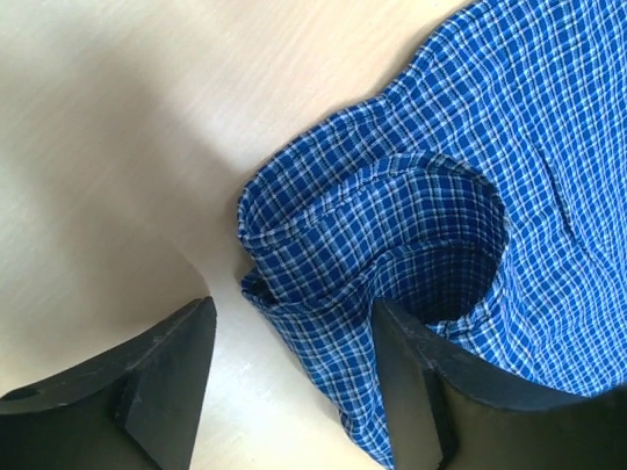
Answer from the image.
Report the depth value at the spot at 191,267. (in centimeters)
around 14.0 centimetres
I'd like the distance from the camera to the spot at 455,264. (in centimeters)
around 15.8 centimetres
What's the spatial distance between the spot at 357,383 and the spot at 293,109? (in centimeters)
around 9.5 centimetres
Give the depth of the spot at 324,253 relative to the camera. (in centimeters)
around 13.8 centimetres
